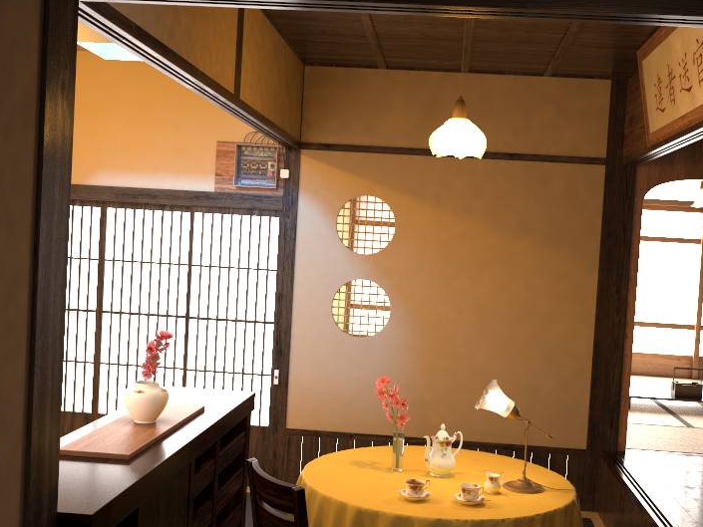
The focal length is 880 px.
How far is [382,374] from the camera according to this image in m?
6.29

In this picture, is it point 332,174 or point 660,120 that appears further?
point 332,174

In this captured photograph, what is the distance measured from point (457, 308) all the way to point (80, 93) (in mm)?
3118

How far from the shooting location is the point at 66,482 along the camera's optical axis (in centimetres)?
290

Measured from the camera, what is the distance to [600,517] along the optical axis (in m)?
5.99

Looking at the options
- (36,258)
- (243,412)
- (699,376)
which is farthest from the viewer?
(699,376)

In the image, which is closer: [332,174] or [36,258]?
[36,258]

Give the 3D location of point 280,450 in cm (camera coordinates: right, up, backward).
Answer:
(-51, -135, -637)

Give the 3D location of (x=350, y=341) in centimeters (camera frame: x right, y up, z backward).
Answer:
(-1, -56, -631)

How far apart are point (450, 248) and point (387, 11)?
3.87 metres

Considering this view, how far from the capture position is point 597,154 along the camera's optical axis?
20.0ft

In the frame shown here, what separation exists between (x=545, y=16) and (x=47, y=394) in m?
1.72

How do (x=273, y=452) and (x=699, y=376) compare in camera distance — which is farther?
(x=699, y=376)

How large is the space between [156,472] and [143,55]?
1.52 metres

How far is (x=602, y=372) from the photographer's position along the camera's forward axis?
240 inches

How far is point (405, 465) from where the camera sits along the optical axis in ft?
14.5

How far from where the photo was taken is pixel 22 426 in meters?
2.38

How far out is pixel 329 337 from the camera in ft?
20.7

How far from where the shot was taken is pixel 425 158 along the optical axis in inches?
245

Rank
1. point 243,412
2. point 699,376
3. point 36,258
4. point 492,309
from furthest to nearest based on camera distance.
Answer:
point 699,376 > point 492,309 > point 243,412 > point 36,258

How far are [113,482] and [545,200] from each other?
4036 millimetres

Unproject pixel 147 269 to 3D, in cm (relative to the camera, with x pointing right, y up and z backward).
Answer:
(-195, -6, -854)

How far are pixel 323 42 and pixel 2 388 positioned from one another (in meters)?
3.80
